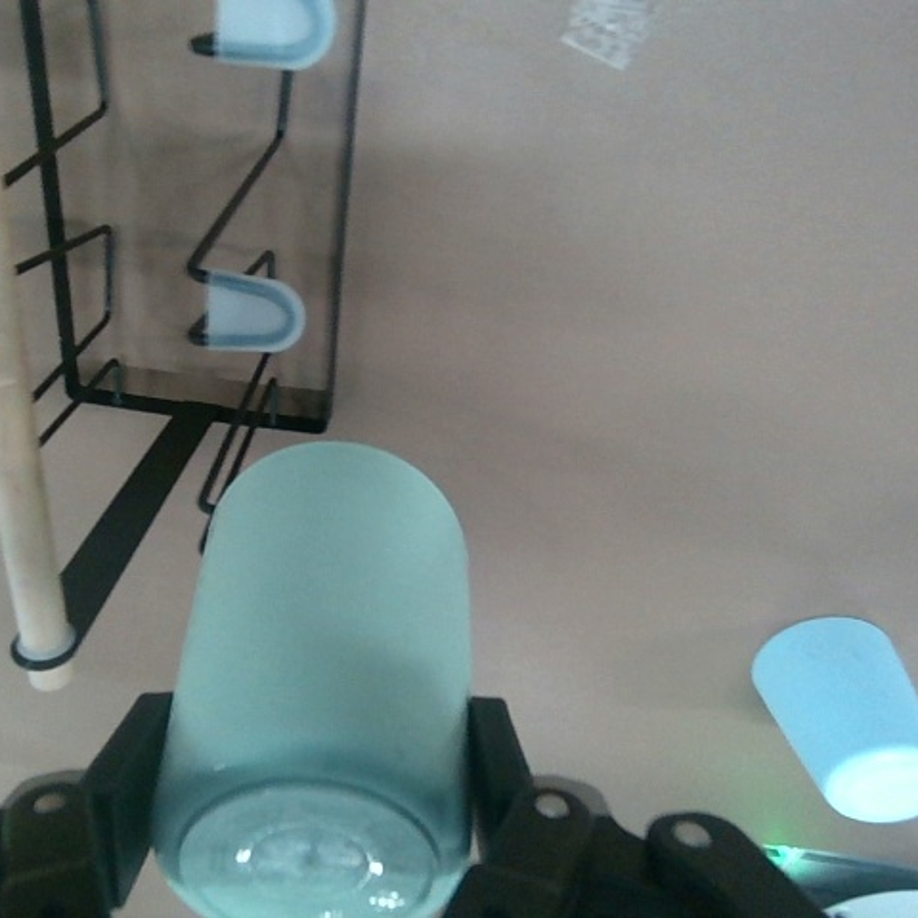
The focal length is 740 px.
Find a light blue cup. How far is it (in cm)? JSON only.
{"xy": [852, 720], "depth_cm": 36.3}
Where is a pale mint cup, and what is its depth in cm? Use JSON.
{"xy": [322, 632], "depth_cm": 13.7}
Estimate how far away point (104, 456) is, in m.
0.395
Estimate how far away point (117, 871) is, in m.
0.119
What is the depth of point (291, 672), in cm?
13.0
